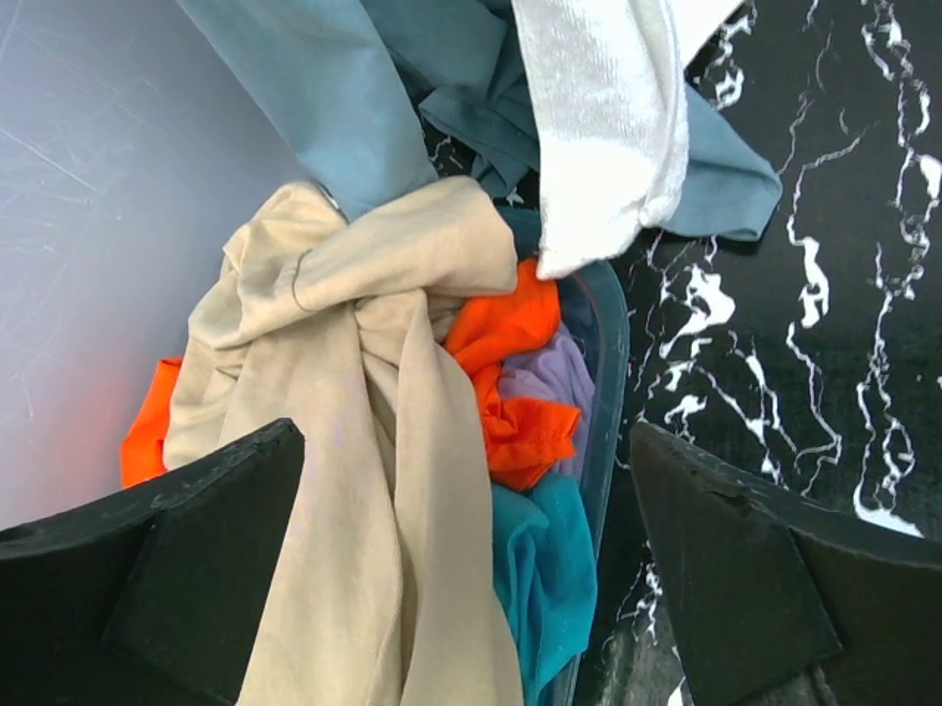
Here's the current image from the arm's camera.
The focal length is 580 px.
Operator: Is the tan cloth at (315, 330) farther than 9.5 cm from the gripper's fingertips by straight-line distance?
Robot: yes
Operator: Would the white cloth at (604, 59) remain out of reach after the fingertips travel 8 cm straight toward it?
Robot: yes
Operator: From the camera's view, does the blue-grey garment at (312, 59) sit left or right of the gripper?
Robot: left
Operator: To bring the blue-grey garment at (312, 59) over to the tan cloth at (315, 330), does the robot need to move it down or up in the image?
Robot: down
